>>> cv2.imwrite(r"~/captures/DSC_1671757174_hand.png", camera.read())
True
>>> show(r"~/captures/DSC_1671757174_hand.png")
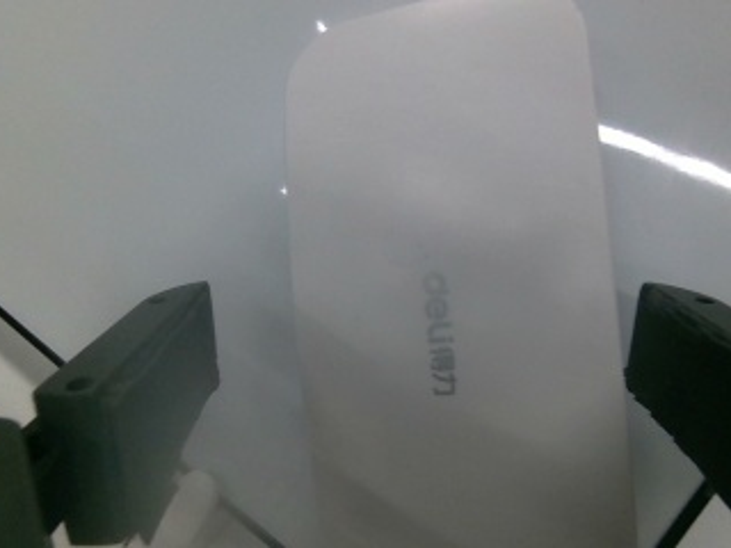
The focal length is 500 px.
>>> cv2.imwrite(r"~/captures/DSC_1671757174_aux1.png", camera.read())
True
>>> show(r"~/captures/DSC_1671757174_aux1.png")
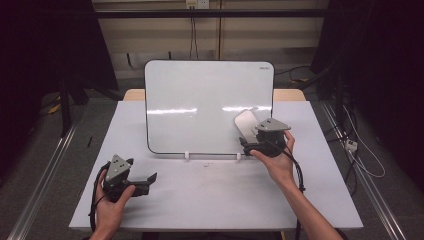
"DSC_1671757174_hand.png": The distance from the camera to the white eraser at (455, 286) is 3.6 in.
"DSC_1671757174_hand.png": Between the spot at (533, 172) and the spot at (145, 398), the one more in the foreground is the spot at (145, 398).
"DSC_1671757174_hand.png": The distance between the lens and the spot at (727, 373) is 2.7 in.
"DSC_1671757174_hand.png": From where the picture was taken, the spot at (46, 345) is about 6.5 in away.
